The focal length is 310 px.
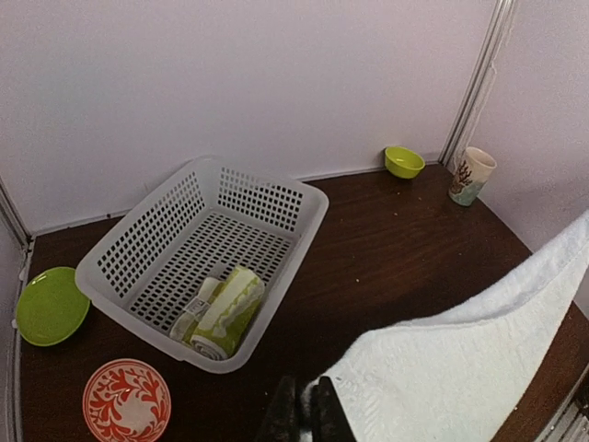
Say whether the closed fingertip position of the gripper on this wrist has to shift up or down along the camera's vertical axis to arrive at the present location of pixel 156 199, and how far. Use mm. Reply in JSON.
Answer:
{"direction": "up", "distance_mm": 103}

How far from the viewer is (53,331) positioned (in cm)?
35.9

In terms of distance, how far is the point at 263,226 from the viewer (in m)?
0.578

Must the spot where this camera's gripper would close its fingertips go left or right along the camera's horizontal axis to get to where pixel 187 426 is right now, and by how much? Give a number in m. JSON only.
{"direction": "left", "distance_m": 0.146}

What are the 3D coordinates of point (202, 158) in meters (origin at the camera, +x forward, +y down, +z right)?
(0.550, -0.134, -0.185)

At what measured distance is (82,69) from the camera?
371mm

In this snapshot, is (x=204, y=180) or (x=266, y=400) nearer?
(x=266, y=400)

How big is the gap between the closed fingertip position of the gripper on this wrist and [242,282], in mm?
330

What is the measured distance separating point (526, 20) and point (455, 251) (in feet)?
2.163

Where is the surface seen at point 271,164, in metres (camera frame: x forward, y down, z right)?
(0.683, -0.148, -0.067)

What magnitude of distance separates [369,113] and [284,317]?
511mm

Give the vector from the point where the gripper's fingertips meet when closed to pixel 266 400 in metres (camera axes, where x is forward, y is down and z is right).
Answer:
(0.272, 0.170, -0.048)

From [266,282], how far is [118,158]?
366 mm

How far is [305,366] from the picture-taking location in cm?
40.7

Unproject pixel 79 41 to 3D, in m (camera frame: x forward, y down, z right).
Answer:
(0.339, -0.297, -0.351)

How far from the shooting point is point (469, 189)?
713 mm

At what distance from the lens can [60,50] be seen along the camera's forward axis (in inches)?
12.97

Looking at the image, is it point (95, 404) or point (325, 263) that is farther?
point (325, 263)

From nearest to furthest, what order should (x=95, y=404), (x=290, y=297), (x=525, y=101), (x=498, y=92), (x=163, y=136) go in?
(x=95, y=404)
(x=290, y=297)
(x=163, y=136)
(x=525, y=101)
(x=498, y=92)

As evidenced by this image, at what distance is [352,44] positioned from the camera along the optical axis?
55.5cm

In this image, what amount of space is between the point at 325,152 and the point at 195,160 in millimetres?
318

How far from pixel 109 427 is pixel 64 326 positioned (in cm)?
19.2

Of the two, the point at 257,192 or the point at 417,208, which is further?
the point at 417,208

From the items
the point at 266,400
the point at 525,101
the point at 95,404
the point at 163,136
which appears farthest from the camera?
the point at 525,101

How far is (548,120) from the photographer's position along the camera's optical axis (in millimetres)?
587

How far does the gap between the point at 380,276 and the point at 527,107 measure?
62.3cm

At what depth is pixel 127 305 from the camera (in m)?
0.420
